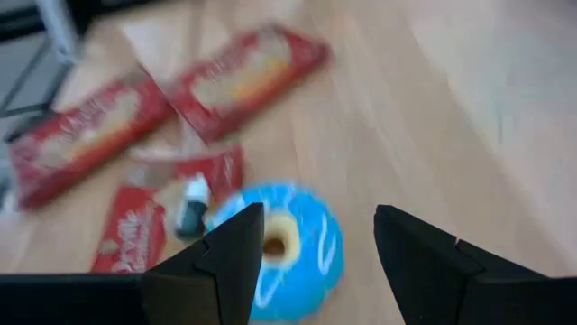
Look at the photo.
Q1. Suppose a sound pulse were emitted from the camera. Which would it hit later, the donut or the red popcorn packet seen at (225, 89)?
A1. The red popcorn packet.

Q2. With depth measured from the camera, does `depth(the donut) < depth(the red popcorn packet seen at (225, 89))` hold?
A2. Yes.

